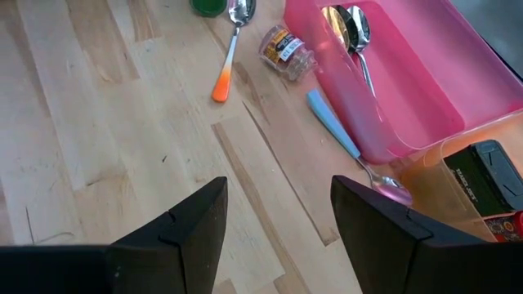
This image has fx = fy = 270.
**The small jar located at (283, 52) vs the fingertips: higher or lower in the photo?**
higher

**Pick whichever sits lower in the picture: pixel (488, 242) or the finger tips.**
pixel (488, 242)

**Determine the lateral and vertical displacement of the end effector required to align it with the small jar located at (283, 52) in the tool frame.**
right: 14 mm, up: 49 mm

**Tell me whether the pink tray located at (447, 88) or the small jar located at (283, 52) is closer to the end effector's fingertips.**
small jar

